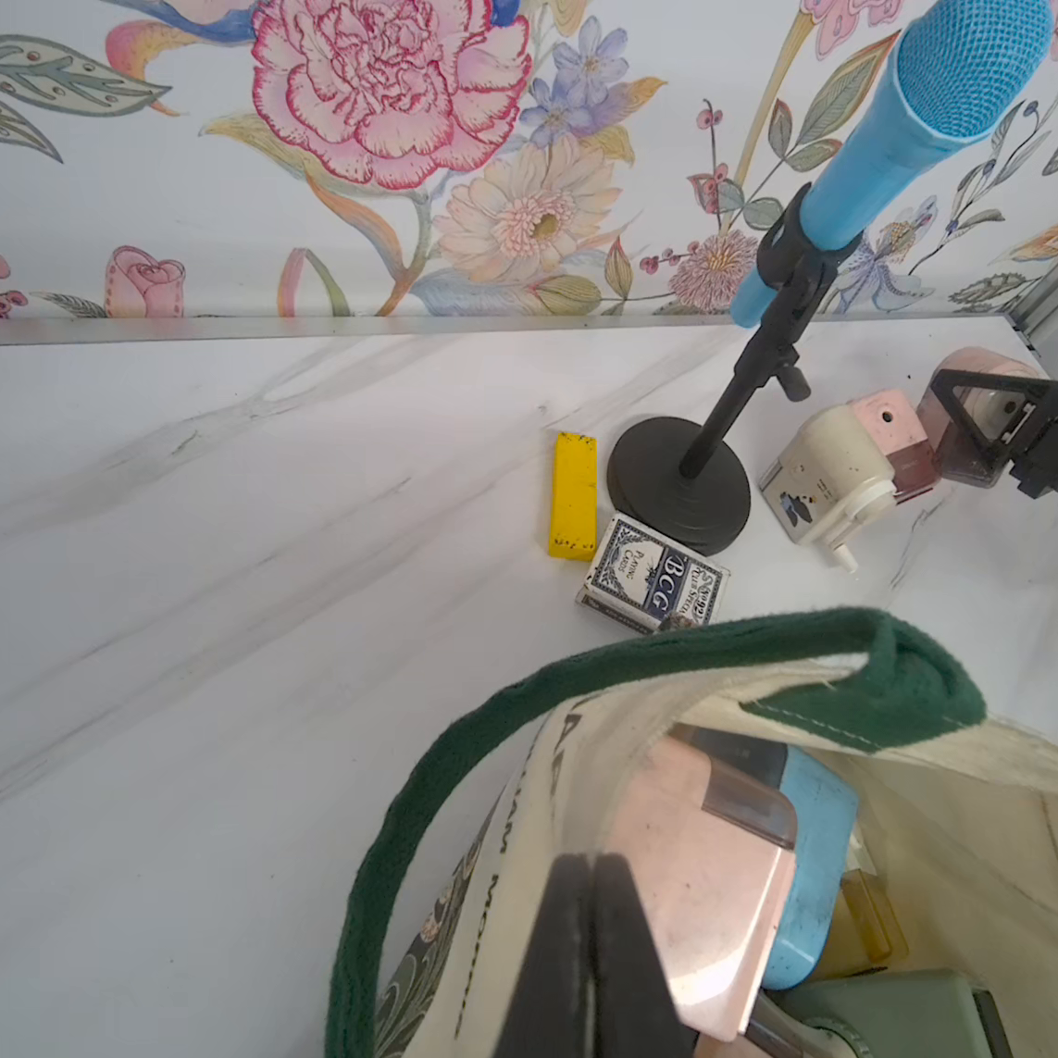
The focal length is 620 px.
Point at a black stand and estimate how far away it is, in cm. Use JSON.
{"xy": [679, 483], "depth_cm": 45.0}
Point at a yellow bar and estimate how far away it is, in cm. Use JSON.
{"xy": [575, 449], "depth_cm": 44.3}
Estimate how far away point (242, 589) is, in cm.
35.1
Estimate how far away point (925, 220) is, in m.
0.594
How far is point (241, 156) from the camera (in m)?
0.375
